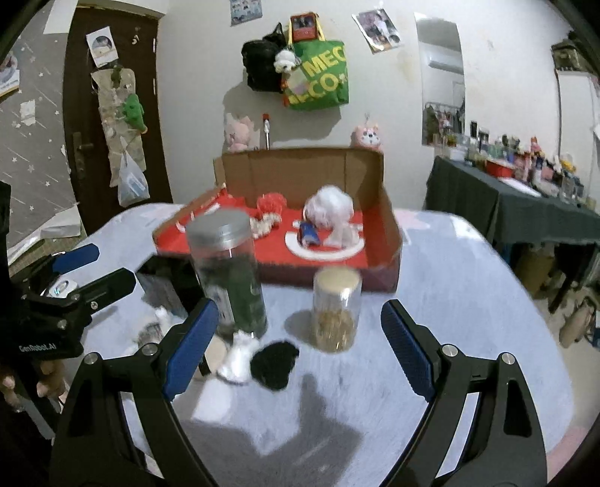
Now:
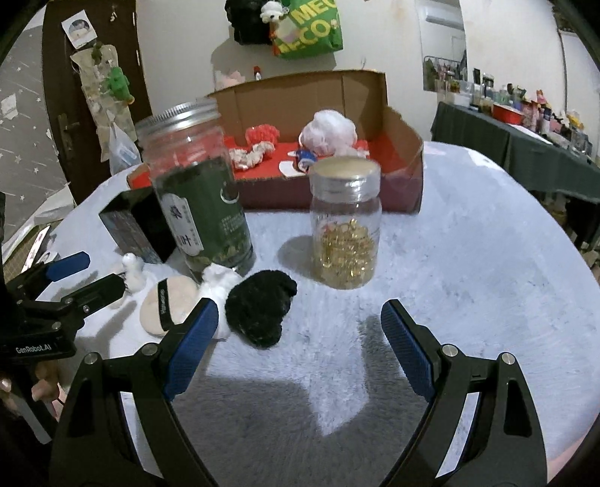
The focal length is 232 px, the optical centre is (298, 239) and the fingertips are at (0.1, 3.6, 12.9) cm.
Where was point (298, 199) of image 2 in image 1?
[302, 280]
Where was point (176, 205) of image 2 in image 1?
[218, 294]
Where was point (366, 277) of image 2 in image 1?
[347, 345]
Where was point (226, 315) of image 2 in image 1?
[251, 369]
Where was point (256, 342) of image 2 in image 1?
[272, 387]
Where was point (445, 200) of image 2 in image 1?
[420, 279]
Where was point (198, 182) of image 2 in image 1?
[235, 275]
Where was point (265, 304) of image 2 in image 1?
[278, 364]
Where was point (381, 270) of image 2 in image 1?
[358, 341]
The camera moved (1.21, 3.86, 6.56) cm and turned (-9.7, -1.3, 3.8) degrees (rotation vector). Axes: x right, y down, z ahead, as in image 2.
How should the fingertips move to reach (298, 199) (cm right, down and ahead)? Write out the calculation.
Same point in image 1: (302, 280)
Lens distortion: small
With the camera's turn undone = (302, 280) rotated by (9.7, 1.3, -3.8) degrees = (309, 240)
Shift in y = 240 - 199 = 41 px
Pixels from centre = 240 - 239 = 1 px
Depth = (focal length · move down - pixels from centre · move ahead) / shift = (232 · 3.86 - 1 · 6.56) / 41 = (895.52 - 6.56) / 41 = 888.96 / 41 = 21.7 cm
Right of the camera = (x - centre x) · depth / focal length = (298 - 298) · 21.7 / 232 = 0.0 cm
Down from the camera = (y - centre y) · depth / focal length = (199 - 239) · 21.7 / 232 = -3.7 cm
Offset = (right, down, depth) - fingertips = (0.0, -3.7, 21.7) - (0.1, 3.6, 12.9) = (-0.1, -7.3, 8.8) cm
Between the fingers? no
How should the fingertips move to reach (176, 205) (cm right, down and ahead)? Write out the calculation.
Same point in image 1: (218, 294)
Lens distortion: too large to triangulate
Depth by eye ≈ 12.3 cm
Right of the camera ≈ -7.2 cm
Down from the camera ≈ -2.0 cm
Offset = (right, down, depth) - fingertips = (-7.2, -2.0, 12.3) - (0.1, 3.6, 12.9) = (-7.3, -5.6, -0.6) cm
Between the fingers? no
